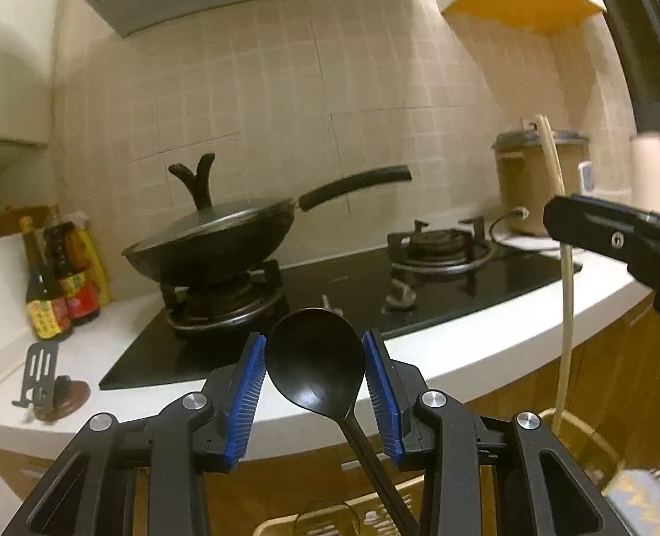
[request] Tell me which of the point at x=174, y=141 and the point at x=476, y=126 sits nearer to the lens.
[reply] The point at x=174, y=141
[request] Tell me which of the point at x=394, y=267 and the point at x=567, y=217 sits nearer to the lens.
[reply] The point at x=567, y=217
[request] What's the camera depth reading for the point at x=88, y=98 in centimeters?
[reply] 62.0 cm
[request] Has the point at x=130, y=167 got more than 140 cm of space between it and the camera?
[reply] No
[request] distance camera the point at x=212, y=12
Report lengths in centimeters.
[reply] 63.4 cm
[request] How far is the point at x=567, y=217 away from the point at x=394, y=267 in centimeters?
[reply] 49.5 cm
